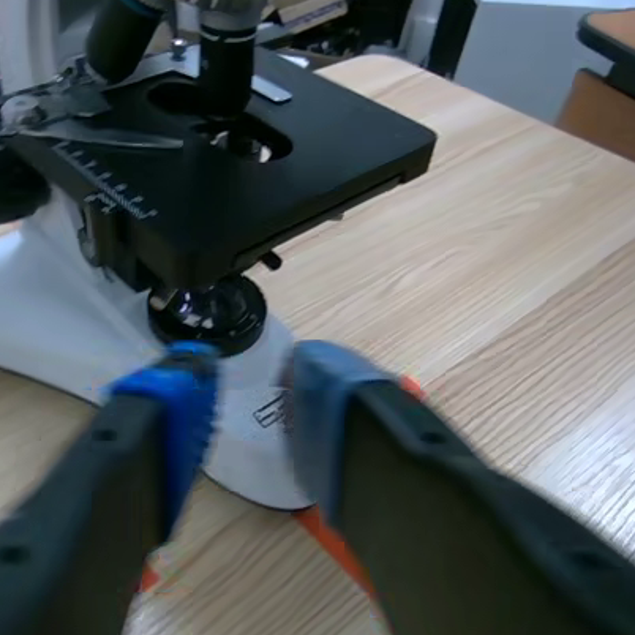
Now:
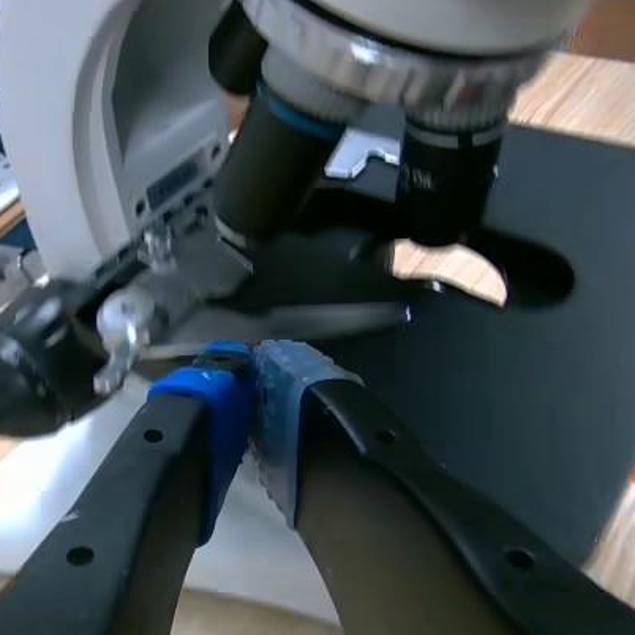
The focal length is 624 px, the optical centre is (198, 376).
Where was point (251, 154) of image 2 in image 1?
[113, 22]
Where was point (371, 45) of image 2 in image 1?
out of view
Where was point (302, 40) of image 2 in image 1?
out of view
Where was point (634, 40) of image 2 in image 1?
[606, 135]
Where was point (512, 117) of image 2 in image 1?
[454, 152]
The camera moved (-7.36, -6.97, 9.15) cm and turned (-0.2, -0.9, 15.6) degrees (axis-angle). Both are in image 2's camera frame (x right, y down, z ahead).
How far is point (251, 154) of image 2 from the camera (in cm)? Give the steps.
Same point in image 1: (113, 22)
Lens distortion: small
Without the rotation = (113, 22) rotated by (0.2, 0.9, -15.6) degrees = (31, 55)
Parallax in x = 31 - 251 = -220 px
Pixels from centre = 31 - 198 = -167 px
Depth = (focal length * move right - pixels from centre * move ahead) / parallax = (624 * (-7.36) - (-167) * 9.15) / (-220) = (-4592.64 - (-1528.05)) / (-220) = -3064.59 / (-220) = 13.9 cm
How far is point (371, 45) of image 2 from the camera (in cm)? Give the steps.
Same point in image 1: out of view, so can't triangulate
Estimated depth ≈ 10.7 cm
